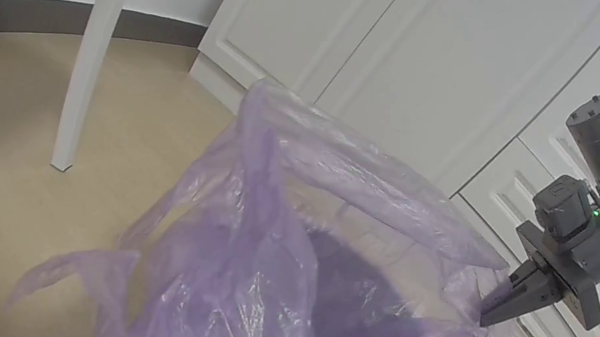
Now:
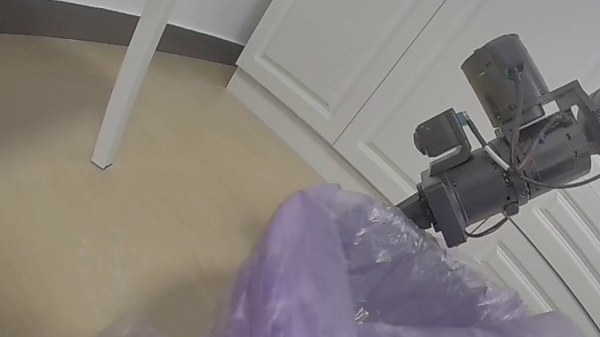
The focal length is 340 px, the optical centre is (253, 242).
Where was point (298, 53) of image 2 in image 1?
[258, 38]
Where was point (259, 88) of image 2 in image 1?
[221, 73]
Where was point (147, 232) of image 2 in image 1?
[108, 231]
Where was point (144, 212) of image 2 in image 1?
[104, 211]
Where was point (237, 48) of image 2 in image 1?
[199, 30]
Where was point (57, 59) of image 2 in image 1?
[15, 56]
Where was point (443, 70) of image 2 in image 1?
[401, 55]
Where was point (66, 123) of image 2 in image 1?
[26, 125]
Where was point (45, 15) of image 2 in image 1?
[2, 11]
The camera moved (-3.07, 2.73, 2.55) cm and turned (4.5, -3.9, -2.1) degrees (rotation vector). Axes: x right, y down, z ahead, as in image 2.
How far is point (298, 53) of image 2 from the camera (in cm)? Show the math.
Match in image 1: (258, 38)
Lens distortion: too large to triangulate
Depth ≈ 82.9 cm
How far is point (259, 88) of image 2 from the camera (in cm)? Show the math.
Match in image 1: (221, 73)
Lens distortion: too large to triangulate
Depth ≈ 93.1 cm
